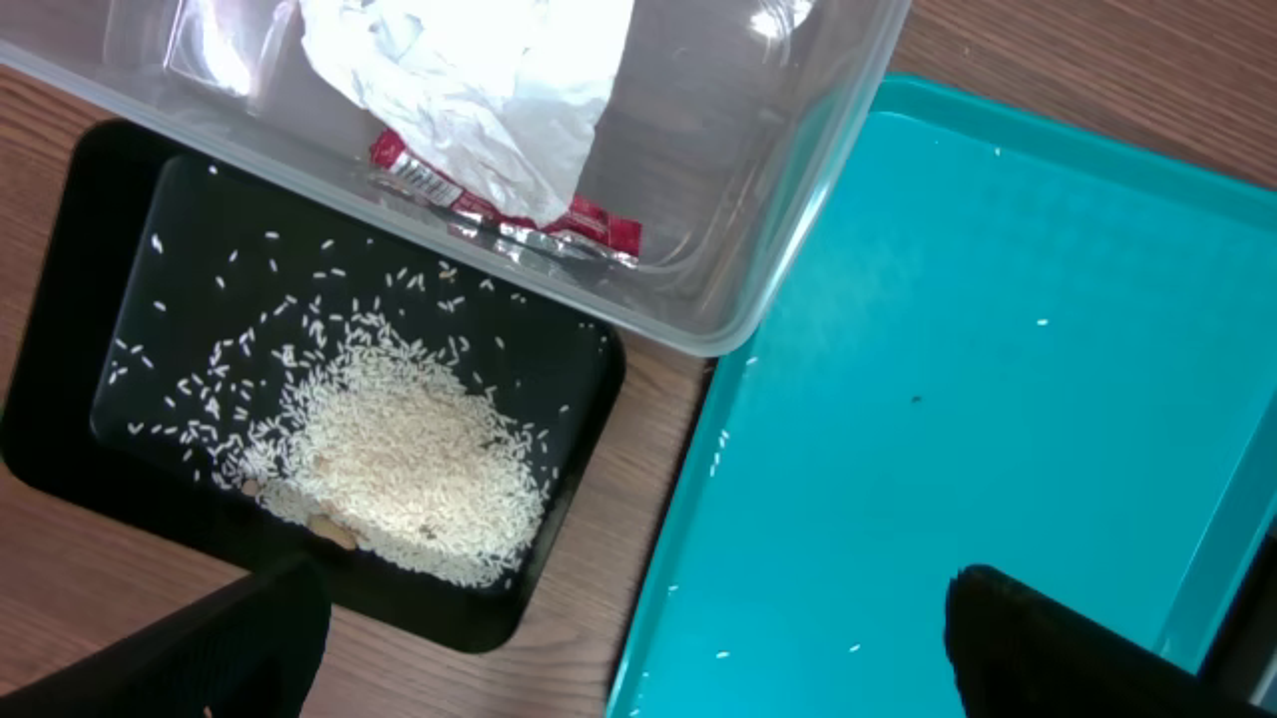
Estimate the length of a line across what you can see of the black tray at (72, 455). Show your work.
Real size ≈ 27.6 cm
Edges: (39, 287), (565, 509)
Size in the image = sqrt((565 - 39)^2 + (509 - 287)^2) = 571 px
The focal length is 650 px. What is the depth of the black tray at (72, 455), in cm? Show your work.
Distance = focal length * real size / size in the image = 650 * 27.6 / 571 = 31.4 cm
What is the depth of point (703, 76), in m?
0.318
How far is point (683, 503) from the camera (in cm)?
35.3
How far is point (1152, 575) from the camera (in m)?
0.356
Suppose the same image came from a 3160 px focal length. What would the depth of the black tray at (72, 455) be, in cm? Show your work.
Distance = focal length * real size / size in the image = 3160 * 27.6 / 571 = 152.7 cm
